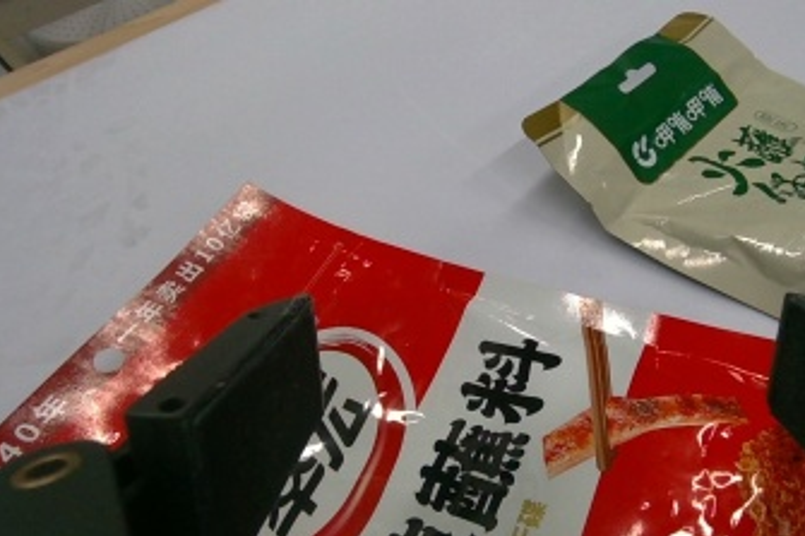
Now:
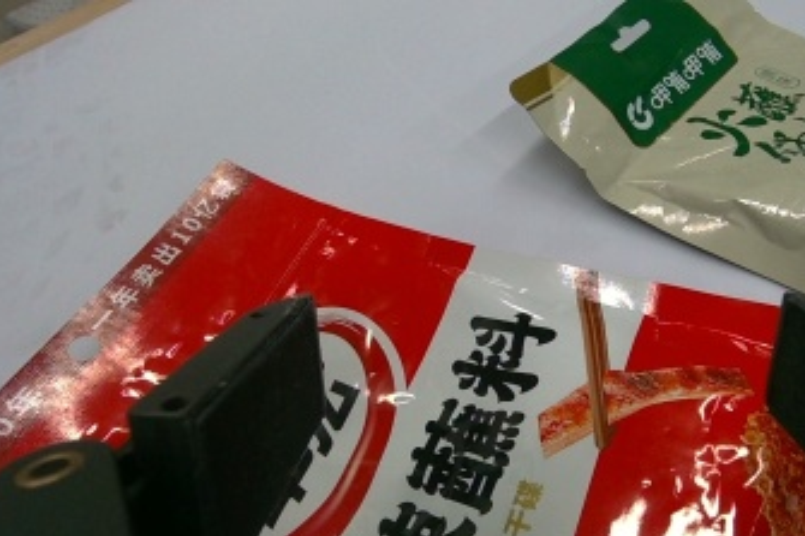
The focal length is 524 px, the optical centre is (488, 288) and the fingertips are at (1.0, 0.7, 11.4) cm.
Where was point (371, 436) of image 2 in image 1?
[381, 453]
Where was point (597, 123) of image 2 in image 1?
[603, 160]
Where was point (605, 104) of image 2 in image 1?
[611, 142]
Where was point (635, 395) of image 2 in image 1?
[636, 421]
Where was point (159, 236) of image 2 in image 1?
[183, 254]
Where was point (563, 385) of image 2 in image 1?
[567, 409]
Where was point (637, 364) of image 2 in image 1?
[638, 391]
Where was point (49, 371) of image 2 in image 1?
[75, 381]
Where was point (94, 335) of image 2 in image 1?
[119, 347]
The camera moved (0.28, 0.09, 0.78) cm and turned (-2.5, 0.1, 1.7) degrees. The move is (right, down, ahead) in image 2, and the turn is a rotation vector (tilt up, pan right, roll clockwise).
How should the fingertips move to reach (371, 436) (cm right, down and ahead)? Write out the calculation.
Match in image 1: (381, 453)
Lens distortion: small
Without the rotation = (381, 453) rotated by (2.5, -0.1, -1.7) degrees = (386, 431)
Shift in x = 386 − 371 = 15 px
Pixels from centre = 386 − 488 = -102 px
Depth = (focal length × move right − pixels from centre × move ahead) / shift = (524 × 0.28 − (-102) × 0.78) / 15 = (146.72 − (-79.56)) / 15 = 226.28 / 15 = 15.1 cm
Right of the camera = (x − centre x) × depth / focal length = (371 − 488) × 15.1 / 524 = -3.4 cm
Down from the camera = (y − centre y) × depth / focal length = (436 − 288) × 15.1 / 524 = 4.3 cm
Offset = (right, down, depth) − fingertips = (-3.4, 4.3, 15.1) − (1.0, 0.7, 11.4) = (-4.4, 3.6, 3.7) cm
If I closed now, would that point be between the fingertips? no
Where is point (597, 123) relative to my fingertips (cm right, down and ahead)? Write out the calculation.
Match in image 1: (603, 160)
Lens distortion: small
Without the rotation = (603, 160) rotated by (2.5, -0.1, -1.7) degrees = (599, 132)
Shift in y = 132 − 123 = 9 px, too small to triangulate
Estimated depth ≈ 18.3 cm
Right of the camera = (x − centre x) × depth / focal length = (597 − 488) × 18.3 / 524 = 3.8 cm
Down from the camera = (y − centre y) × depth / focal length = (123 − 288) × 18.3 / 524 = -5.8 cm
Offset = (right, down, depth) − fingertips = (3.8, -5.8, 18.3) − (1.0, 0.7, 11.4) = (2.8, -6.5, 6.9) cm
If I closed now, would that point be between the fingertips? no
